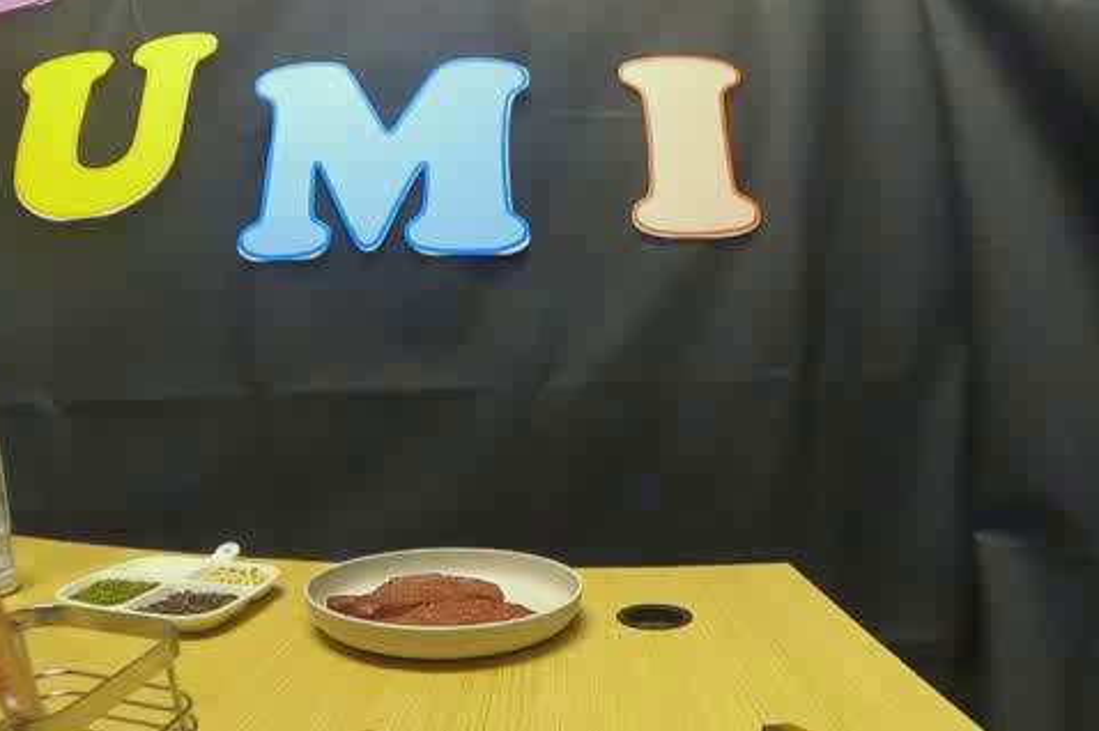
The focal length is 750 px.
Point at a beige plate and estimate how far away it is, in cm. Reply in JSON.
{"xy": [541, 587], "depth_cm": 57.5}
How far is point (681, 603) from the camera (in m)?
0.590
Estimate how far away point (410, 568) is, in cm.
61.0
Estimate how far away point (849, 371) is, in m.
0.865
